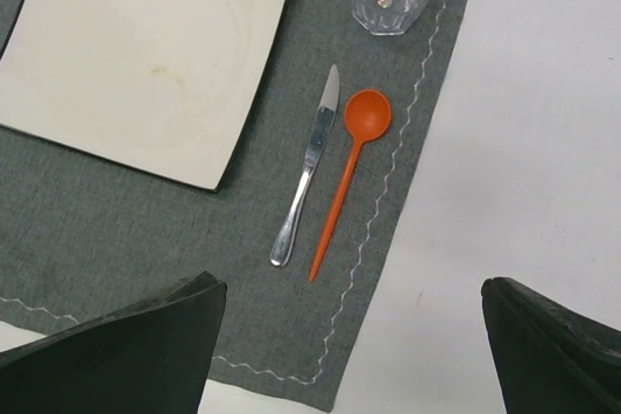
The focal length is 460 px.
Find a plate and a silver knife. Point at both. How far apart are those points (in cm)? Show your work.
Plate: pixel (133, 62), depth ≈ 39.2 cm
Silver knife: pixel (327, 109), depth ≈ 41.0 cm
Gap in the image plane ≈ 17.1 cm
Depth gap = 41.0 - 39.2 = 1.8 cm
Distance = sqrt(gap in the image plane^2 + depth gap^2) = sqrt(17.1^2 + 1.8^2) = 17.2 cm
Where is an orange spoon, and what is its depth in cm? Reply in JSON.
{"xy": [368, 109], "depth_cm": 40.1}
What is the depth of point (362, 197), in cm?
40.9
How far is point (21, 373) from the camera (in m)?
0.064
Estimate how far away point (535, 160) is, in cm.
42.2
